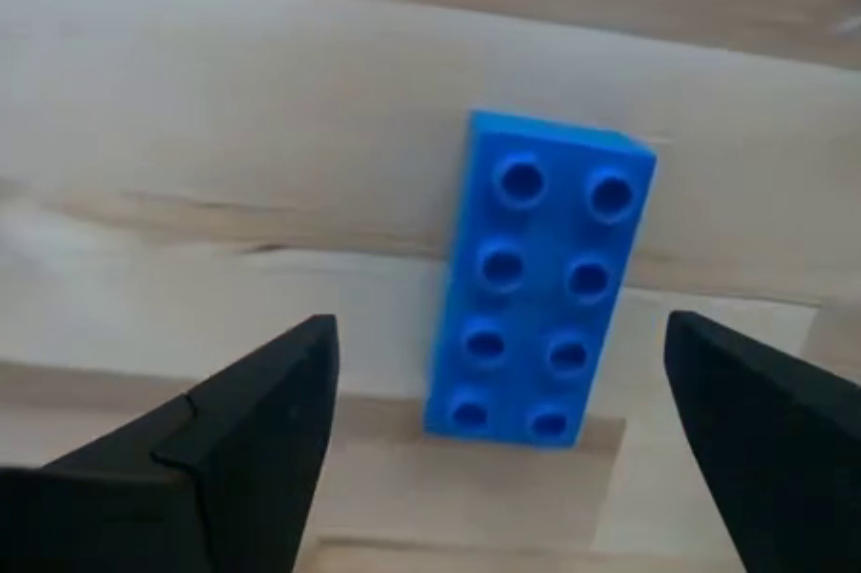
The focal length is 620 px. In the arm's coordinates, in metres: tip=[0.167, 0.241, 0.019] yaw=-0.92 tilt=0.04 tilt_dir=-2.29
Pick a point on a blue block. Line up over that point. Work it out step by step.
Blue block: pixel (543, 276)
Going straight down, the gripper lands at: (500, 287)
Error right in the image ≈ 0.009 m
Error up in the image ≈ 0.001 m
Image right, in the arm's axes = (cos(yaw), sin(yaw)) = (cos(-0.92), sin(-0.92)) = (0.606, -0.796)
Image up, in the arm's axes = (-sin(yaw), cos(yaw)) = (0.796, 0.606)
Move = error right * image right + error up * image up = 0.009 * (0.606, -0.796) + 0.001 * (0.796, 0.606) = (0.006, -0.007) m
Target = tip + move = (0.167, 0.241) + (0.006, -0.007) = (0.173, 0.234) m
Distance to move = sqrt(0.006^2 + (-0.007)^2) = 0.009 m
Lined up to begin with (within 0.02 m)? 0.009 < 0.02, so yes
